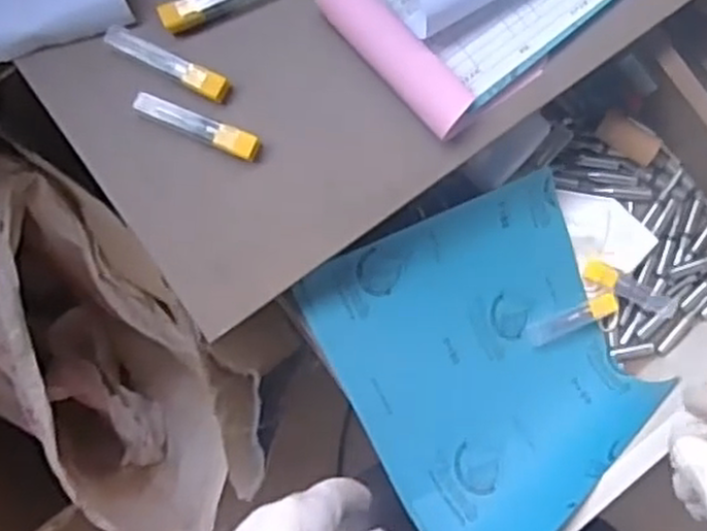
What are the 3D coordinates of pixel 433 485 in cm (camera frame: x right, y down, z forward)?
(6.2, 15.9, 57.4)

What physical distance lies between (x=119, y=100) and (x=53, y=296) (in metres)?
0.60

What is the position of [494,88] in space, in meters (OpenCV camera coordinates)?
(0.102, -0.128, 0.522)

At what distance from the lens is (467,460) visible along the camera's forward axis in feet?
1.93

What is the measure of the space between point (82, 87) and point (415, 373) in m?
0.32

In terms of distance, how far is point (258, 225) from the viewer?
1.790 feet

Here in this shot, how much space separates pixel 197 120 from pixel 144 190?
6.0cm

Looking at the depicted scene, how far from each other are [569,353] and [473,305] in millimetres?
106

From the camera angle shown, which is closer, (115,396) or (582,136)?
(582,136)

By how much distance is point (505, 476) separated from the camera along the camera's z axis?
0.59 metres

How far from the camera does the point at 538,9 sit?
52.2cm

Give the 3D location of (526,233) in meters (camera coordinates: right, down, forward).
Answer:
(0.149, -0.027, 0.630)

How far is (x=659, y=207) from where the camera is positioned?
65.7 cm

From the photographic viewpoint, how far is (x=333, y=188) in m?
0.55

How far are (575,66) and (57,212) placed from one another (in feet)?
1.71

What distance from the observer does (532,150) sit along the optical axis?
0.61 metres

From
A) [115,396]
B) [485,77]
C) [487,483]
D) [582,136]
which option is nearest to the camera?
[485,77]

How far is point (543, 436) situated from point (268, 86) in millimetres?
349

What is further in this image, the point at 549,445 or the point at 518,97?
the point at 549,445

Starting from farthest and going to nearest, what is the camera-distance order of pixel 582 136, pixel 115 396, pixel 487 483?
pixel 115 396, pixel 582 136, pixel 487 483

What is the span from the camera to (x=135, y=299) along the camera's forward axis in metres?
0.83

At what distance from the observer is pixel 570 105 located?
665 millimetres

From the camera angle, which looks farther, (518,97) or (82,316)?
(82,316)
